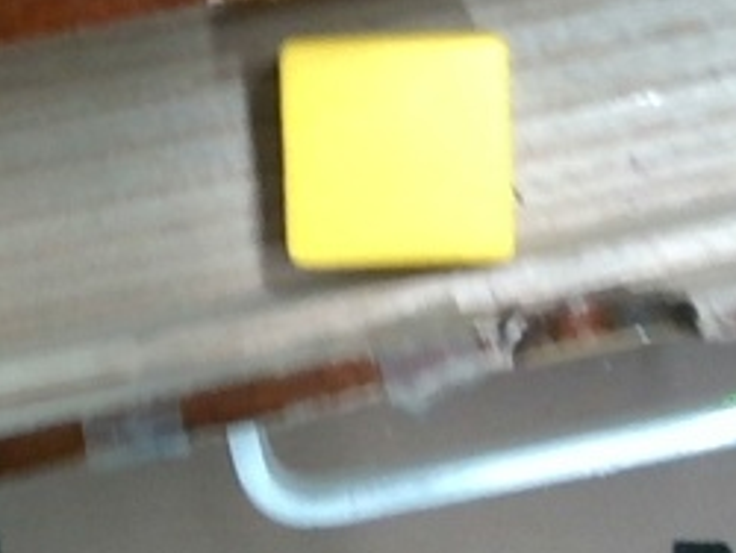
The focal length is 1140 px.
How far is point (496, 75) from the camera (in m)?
0.25
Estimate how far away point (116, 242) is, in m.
0.30
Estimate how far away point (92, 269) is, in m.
0.30
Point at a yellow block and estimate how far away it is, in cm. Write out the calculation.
Location: (398, 119)
Endpoints: (394, 37), (400, 266)
Span in the image = √((400 − 394)² + (266 − 37)²) = 229 px
True span ≈ 5.0 cm
Distance = focal length × true span ÷ span in the image = 1140 × 5.0 ÷ 229 = 24.9 cm
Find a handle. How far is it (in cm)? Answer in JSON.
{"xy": [301, 501], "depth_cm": 26.6}
